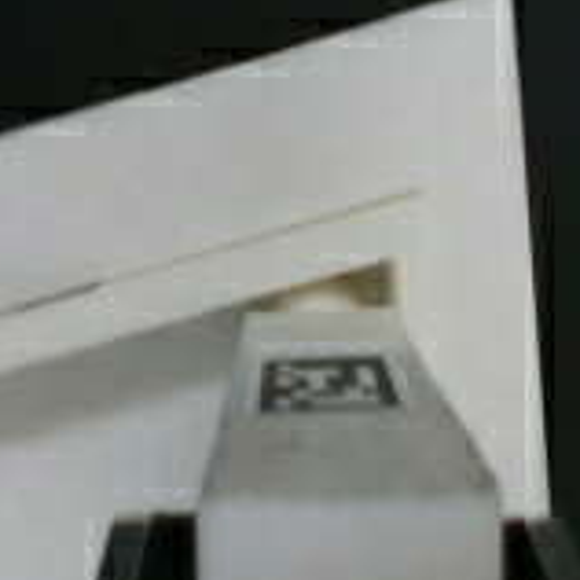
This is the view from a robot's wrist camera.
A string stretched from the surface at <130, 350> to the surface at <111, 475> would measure 20 millimeters.
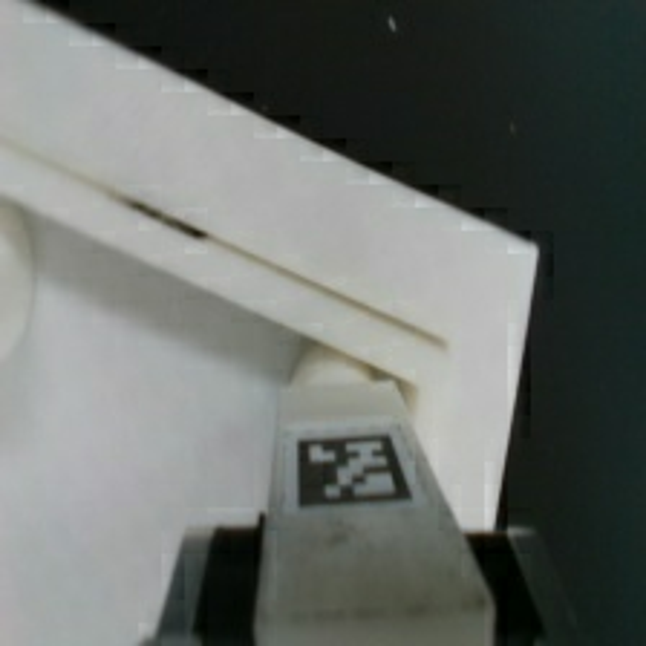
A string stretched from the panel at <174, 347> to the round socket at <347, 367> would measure 59 millimeters.
